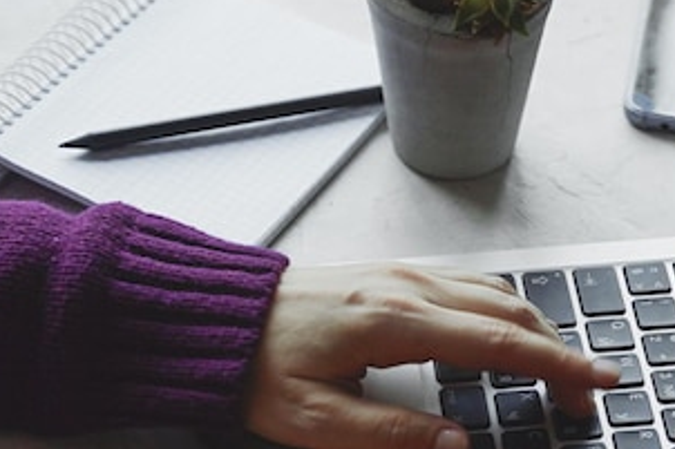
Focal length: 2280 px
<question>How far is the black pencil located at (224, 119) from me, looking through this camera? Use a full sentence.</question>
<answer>The camera sees the black pencil located at (224, 119) at a depth of 106.2 centimetres.</answer>
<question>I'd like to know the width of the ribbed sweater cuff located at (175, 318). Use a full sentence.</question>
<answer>In reality, the ribbed sweater cuff located at (175, 318) is 8.9 centimetres wide.</answer>
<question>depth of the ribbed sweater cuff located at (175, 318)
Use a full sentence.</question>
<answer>Judging by eye, the ribbed sweater cuff located at (175, 318) is 95.7 centimetres from the camera.</answer>
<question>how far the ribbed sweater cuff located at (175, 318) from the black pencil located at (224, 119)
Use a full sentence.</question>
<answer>A straight line from the ribbed sweater cuff located at (175, 318) to the black pencil located at (224, 119) would be 14.4 centimetres long.</answer>
